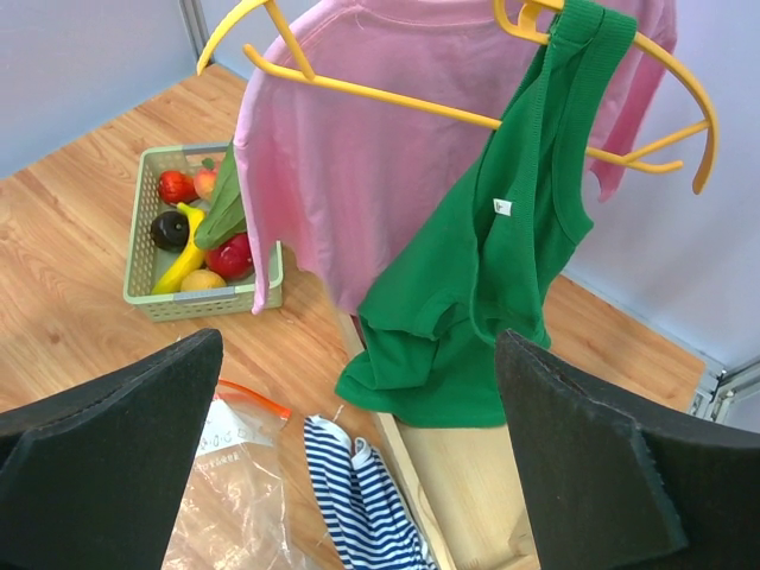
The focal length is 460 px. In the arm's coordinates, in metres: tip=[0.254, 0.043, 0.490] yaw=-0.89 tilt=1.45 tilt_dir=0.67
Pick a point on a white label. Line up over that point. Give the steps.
White label: at (502, 207)
Where the gripper would land: (338, 517)
Error right in the image ≈ 0.114 m
Error up in the image ≈ 0.177 m
Image right, in the arm's axes = (cos(yaw), sin(yaw)) = (cos(-0.89), sin(-0.89)) = (0.629, -0.777)
Image up, in the arm's axes = (-sin(yaw), cos(yaw)) = (0.777, 0.629)
Move = error right × image right + error up × image up = 0.114 × (0.629, -0.777) + 0.177 × (0.777, 0.629) = (0.209, 0.023) m
Target = tip + move = (0.254, 0.043) + (0.209, 0.023) = (0.463, 0.066) m
Distance to move = √(0.209² + 0.023²) = 0.210 m
Lined up to begin with (within 0.02 m)? 0.210 ≥ 0.02, so no
